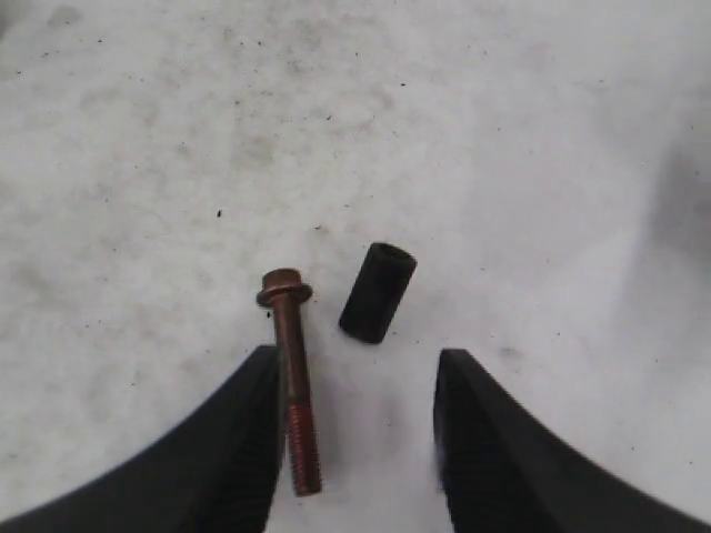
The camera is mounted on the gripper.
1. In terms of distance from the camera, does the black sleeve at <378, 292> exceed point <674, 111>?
No
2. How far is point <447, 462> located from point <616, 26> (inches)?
Roughly 11.0 in in a straight line.
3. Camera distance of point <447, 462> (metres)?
0.111 m, roughly.
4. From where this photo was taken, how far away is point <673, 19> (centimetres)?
Point <673, 19> sits about 30.9 cm away.
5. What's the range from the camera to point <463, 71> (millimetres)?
Roughly 275 mm.
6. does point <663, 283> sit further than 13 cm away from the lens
Yes
